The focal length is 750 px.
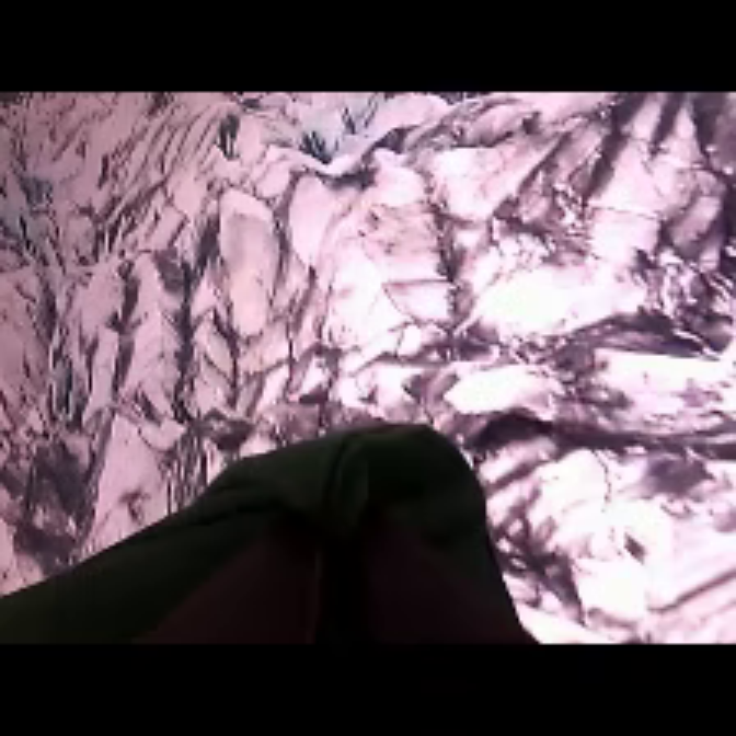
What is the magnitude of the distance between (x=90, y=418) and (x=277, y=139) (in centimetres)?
14.5

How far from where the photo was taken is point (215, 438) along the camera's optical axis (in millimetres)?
304

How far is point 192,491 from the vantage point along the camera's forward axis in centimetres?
30.8

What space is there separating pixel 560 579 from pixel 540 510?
2.2cm

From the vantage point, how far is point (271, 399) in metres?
0.29

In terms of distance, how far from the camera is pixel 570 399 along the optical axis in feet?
0.79

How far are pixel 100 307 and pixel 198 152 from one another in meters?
0.08

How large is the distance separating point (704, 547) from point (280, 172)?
19.8cm

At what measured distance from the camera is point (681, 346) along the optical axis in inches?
8.93

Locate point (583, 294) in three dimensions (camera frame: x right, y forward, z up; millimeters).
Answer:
(84, 240, 37)

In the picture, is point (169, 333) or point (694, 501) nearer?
point (694, 501)

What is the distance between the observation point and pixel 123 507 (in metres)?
0.33

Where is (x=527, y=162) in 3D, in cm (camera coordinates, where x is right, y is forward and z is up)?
(6.9, 25.0, 8.2)

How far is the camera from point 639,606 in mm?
229

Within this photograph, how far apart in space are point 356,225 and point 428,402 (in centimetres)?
7.2

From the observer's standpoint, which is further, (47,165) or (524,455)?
(47,165)

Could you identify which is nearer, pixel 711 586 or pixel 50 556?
pixel 711 586

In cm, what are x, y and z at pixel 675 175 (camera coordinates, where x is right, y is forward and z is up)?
(10.7, 22.9, 7.1)

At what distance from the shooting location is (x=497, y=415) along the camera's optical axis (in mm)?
251

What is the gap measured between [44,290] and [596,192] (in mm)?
242

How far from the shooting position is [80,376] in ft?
1.11
